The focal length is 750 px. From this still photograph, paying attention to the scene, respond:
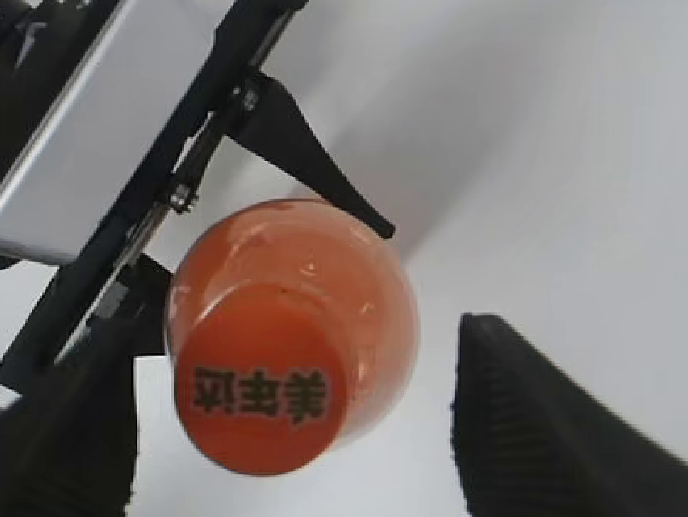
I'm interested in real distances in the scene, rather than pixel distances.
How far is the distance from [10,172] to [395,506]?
26.7cm

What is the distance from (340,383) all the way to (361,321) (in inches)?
1.00

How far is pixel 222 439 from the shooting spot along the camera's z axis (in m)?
0.119

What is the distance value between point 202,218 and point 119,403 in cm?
24.9

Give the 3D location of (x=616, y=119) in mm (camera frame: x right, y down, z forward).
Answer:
(121, -62, 344)

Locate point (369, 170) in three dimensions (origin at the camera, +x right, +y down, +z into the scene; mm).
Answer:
(12, -41, 350)

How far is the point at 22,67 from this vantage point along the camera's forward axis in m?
0.164

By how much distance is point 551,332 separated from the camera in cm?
35.5

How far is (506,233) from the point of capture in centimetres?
35.1

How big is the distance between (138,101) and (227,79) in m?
0.077

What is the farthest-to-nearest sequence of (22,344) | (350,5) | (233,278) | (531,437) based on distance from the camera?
(350,5) → (22,344) → (233,278) → (531,437)

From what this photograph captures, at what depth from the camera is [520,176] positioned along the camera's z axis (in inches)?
13.70

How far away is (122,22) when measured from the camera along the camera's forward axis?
6.08 inches

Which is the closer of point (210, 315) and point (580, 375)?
point (210, 315)

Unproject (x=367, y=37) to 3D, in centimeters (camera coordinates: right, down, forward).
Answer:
(1.1, -10.1, 34.3)

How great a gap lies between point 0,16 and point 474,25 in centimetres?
20.8

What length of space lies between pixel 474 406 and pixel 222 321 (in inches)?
1.60

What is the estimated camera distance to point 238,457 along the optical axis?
12.0 centimetres

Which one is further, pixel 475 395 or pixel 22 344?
pixel 22 344

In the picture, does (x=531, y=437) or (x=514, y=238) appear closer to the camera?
(x=531, y=437)

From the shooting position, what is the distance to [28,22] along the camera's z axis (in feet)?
0.651

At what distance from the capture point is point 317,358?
0.119 m

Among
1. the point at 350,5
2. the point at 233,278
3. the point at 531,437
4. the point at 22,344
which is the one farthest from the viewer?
the point at 350,5
